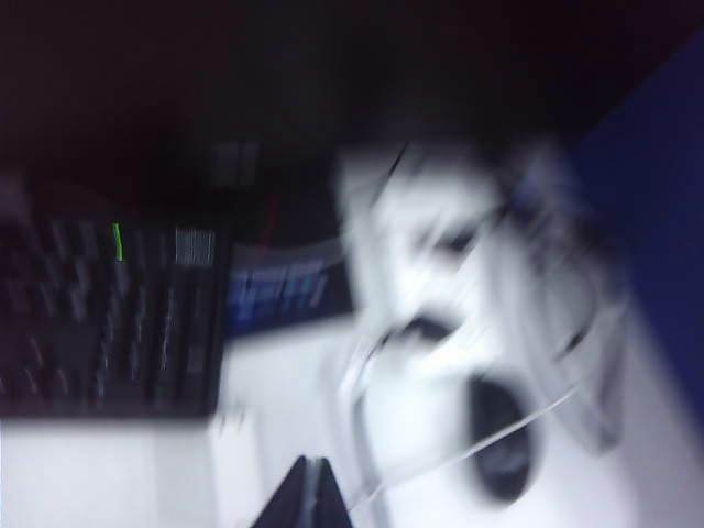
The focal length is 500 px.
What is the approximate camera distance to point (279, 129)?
0.309 meters

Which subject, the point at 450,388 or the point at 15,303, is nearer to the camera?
the point at 15,303

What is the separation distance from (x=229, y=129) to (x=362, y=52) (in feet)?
0.295

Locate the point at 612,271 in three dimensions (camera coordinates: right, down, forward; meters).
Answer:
(0.341, 0.008, 0.682)

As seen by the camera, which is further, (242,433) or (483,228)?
(483,228)

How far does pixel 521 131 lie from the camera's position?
400 millimetres

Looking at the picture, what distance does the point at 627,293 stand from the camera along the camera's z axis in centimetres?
66.7

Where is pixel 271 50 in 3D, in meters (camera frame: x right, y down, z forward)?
(-0.045, -0.107, 0.249)

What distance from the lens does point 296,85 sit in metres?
0.277

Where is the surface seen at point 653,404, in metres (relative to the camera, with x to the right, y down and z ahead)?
(0.351, 0.167, 0.602)

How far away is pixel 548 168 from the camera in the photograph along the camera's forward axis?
73.7cm

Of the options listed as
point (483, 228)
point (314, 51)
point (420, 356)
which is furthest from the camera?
point (483, 228)

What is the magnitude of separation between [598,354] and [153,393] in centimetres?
50.4

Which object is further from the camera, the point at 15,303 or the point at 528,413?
the point at 528,413

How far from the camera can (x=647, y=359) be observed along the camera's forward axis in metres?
0.633

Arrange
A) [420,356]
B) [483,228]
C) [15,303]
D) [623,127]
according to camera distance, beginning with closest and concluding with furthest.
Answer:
[15,303] < [420,356] < [483,228] < [623,127]

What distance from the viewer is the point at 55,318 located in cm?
35.5

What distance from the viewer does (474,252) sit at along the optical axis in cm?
50.5

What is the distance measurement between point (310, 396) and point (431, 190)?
247 millimetres

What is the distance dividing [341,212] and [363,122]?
0.190m

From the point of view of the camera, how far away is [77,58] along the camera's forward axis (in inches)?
8.76

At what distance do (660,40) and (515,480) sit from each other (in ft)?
1.138

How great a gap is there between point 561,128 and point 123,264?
1.199ft
